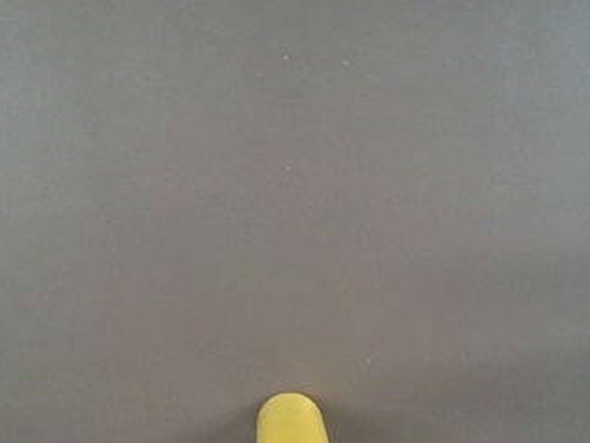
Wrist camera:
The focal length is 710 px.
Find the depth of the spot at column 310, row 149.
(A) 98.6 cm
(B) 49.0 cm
(B) 49.0 cm

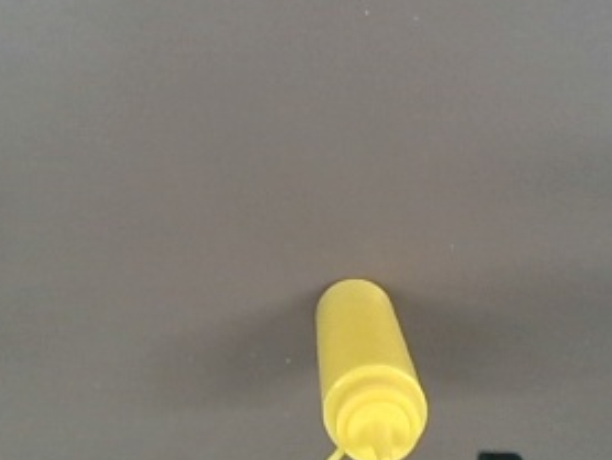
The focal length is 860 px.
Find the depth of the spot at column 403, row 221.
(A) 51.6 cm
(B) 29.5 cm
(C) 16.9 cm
(A) 51.6 cm

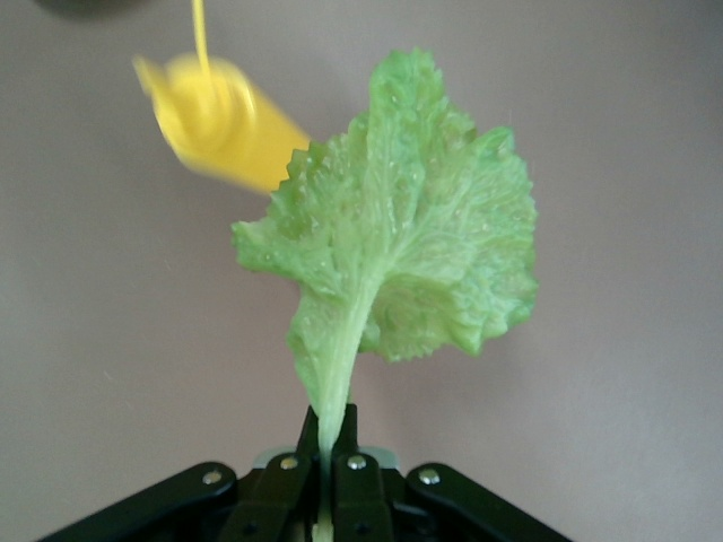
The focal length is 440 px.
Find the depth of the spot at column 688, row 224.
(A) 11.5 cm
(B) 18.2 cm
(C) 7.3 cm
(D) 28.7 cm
(D) 28.7 cm

